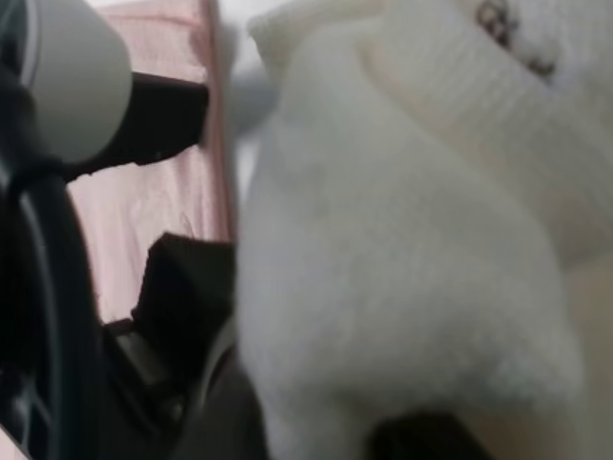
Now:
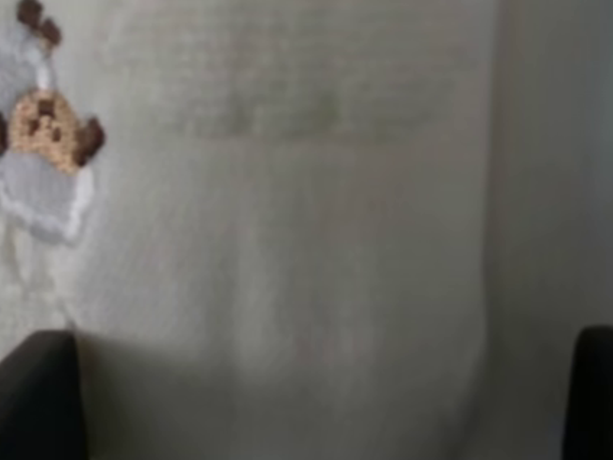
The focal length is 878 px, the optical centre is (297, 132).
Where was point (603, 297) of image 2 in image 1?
out of view
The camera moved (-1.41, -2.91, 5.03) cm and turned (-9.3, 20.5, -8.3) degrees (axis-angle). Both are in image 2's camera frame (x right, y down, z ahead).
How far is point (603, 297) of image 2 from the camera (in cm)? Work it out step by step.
Match in image 1: out of view, so can't triangulate
Estimated depth ≈ 12.0 cm
